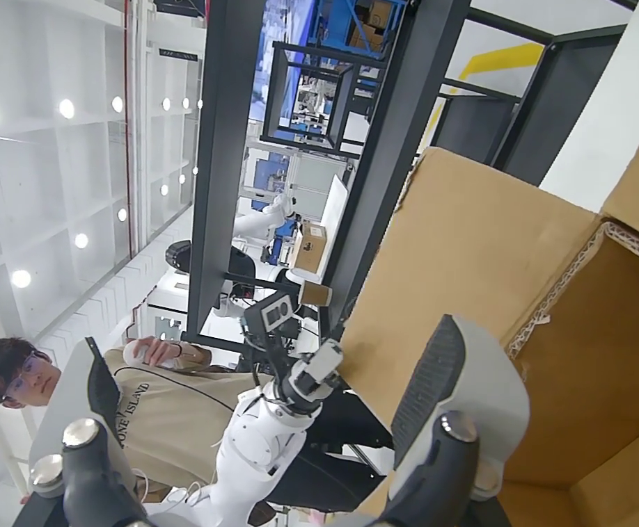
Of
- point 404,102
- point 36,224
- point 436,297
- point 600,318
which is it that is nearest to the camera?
point 600,318

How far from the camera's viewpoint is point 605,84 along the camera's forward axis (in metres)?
0.40

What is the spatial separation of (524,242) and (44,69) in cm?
579.6

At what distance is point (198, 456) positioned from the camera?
2.336 feet

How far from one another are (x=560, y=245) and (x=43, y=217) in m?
5.82

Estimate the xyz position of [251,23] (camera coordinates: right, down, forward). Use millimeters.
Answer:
(-135, -465, 680)

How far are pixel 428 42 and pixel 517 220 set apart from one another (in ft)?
1.61

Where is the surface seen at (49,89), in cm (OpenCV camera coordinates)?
(-353.3, -230.9, 411.7)

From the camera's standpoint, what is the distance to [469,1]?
50.2cm

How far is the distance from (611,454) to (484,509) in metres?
0.28

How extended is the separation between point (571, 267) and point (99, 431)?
22.0cm

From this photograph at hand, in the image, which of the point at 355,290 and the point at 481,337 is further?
the point at 355,290

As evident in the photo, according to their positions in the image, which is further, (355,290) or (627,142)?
(355,290)

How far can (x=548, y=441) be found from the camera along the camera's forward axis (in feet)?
0.83

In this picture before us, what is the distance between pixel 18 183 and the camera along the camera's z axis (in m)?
3.88

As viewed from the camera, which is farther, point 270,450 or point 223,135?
point 223,135

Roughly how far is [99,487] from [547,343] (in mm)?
232

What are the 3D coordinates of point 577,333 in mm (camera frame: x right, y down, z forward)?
(146, 41, 203)

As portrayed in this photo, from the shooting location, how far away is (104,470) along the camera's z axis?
2.48 inches

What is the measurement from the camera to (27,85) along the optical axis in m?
3.80

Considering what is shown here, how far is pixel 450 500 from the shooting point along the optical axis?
0.214 ft

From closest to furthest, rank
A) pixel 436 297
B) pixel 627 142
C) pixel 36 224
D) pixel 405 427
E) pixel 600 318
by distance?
pixel 405 427 → pixel 600 318 → pixel 436 297 → pixel 627 142 → pixel 36 224

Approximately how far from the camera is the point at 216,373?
34.17 inches
